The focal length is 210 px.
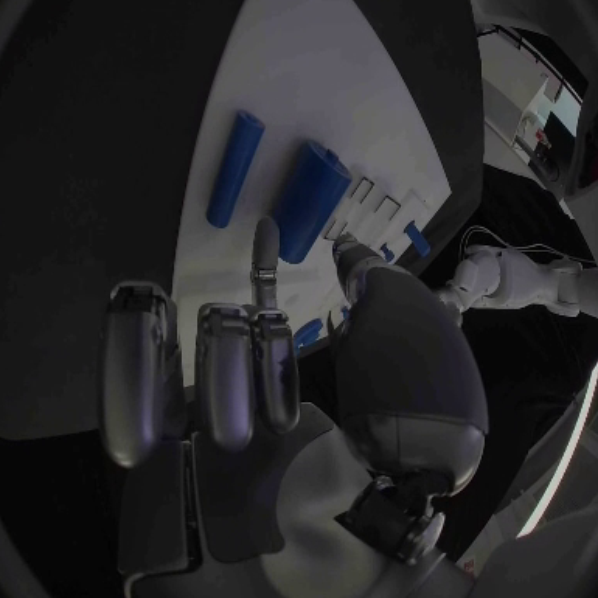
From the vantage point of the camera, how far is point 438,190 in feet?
0.862

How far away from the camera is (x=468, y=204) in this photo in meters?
0.430

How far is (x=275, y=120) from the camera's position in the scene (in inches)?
3.69

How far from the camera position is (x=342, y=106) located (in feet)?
0.341

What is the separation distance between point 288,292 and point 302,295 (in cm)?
3.0

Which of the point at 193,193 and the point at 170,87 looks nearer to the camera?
the point at 170,87

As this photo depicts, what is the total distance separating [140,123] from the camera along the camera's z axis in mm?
64

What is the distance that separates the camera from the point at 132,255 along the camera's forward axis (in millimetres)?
108

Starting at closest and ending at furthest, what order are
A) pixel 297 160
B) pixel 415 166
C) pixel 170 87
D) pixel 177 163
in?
pixel 170 87, pixel 177 163, pixel 297 160, pixel 415 166

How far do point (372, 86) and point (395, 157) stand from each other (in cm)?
7.5

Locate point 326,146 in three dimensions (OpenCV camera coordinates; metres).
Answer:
(0.018, -0.079, 0.121)

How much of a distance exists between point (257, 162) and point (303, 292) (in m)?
0.146

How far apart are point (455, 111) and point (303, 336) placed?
13.33 inches

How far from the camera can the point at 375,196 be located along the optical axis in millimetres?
166

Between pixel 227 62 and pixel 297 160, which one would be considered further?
pixel 297 160

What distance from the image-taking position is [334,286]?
301 mm

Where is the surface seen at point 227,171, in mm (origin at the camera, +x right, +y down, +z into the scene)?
(-34, -48, 88)
